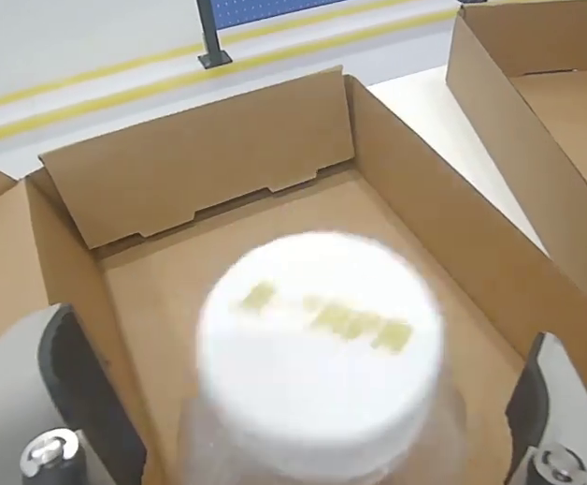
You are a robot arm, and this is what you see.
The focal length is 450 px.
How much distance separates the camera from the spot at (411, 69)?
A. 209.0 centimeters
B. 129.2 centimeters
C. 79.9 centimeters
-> A
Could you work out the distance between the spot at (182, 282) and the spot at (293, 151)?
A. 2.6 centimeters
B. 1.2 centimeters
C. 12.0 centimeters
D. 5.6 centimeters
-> C
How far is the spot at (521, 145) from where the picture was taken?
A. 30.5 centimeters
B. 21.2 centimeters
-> A
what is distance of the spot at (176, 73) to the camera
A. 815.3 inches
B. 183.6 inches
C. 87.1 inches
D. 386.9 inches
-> C
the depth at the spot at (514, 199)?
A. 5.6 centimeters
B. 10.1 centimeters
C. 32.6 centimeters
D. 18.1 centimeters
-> C
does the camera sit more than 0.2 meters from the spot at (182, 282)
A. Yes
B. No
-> A
